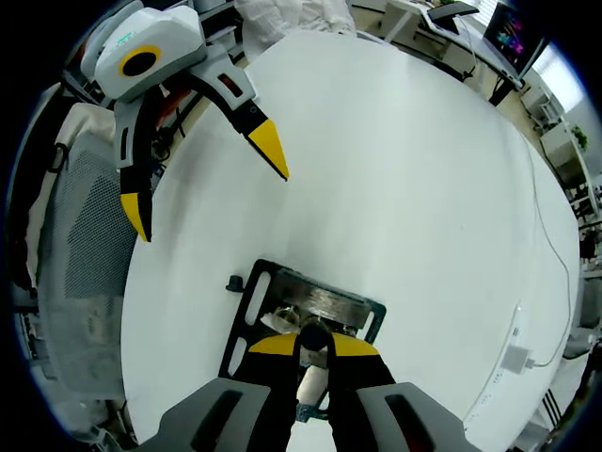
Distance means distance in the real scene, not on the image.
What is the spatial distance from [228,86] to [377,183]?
0.173 m

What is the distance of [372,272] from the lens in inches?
7.42

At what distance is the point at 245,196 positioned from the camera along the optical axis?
0.203 meters

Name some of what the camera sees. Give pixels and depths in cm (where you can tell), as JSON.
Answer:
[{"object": "dark rubber stopper", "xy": [312, 335], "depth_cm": 11.7}, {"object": "glass", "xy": [287, 317]}, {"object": "vise", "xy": [246, 301], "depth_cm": 18.1}]

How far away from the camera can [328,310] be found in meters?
0.142

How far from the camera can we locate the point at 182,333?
0.179 meters

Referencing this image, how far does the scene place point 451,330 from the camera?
6.91 inches

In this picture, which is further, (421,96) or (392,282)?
(421,96)

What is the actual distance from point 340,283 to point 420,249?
9.6 cm

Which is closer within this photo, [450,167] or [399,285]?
[399,285]

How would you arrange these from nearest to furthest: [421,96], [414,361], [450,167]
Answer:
1. [414,361]
2. [450,167]
3. [421,96]

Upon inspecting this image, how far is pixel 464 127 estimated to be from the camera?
0.220 metres

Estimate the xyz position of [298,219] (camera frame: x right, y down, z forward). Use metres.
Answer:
(-0.011, -0.018, 0.198)

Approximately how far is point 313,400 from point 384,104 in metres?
0.371

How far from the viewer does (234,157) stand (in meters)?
0.211

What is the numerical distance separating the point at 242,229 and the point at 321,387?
0.175 m

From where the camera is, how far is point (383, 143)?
21.2 cm

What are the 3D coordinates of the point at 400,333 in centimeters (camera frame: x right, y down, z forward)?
(9.6, 10.1, 17.8)
